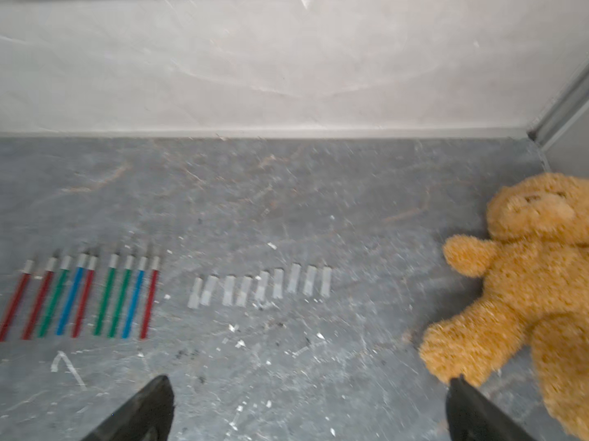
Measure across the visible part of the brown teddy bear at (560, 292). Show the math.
Physical size ≈ 25.3 cm
Edge pixels: (539, 386), (586, 179)
Apparent size = sqrt((586 - 539)^2 + (386 - 179)^2) = 212 px
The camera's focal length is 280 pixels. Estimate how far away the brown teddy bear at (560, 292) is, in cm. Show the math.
Depth = focal length * physical size / apparent size = 280 * 25.3 / 212 = 33.4 cm
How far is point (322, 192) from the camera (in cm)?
48.0
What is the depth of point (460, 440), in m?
0.087
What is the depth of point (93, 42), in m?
0.419
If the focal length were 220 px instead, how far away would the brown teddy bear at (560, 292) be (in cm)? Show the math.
Depth = focal length * physical size / apparent size = 220 * 25.3 / 212 = 26.3 cm
